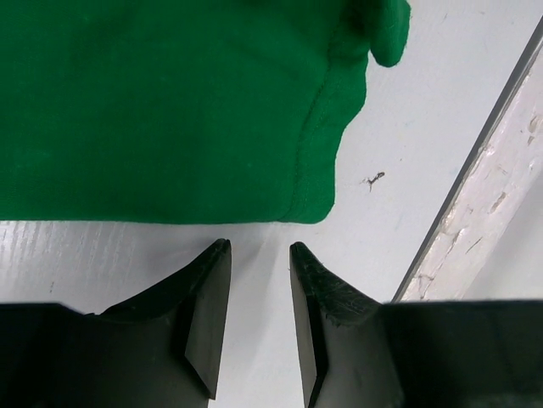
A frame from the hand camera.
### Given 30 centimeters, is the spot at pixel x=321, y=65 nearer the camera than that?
Yep.

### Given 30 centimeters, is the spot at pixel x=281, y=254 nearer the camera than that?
Yep.

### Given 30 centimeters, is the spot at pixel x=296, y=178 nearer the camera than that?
Yep.

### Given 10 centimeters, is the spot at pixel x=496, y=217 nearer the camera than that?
Nope.

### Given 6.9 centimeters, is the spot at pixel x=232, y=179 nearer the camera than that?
Nope.

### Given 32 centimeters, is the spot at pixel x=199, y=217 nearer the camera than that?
Yep.

